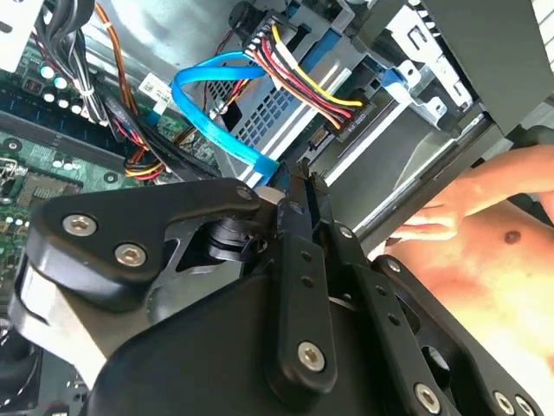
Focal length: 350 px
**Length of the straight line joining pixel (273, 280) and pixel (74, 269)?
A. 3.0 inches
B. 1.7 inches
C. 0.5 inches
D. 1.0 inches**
B

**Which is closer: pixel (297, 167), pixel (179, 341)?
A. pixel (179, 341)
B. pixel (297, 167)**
A

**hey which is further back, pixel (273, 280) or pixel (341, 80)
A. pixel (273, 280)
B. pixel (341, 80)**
B

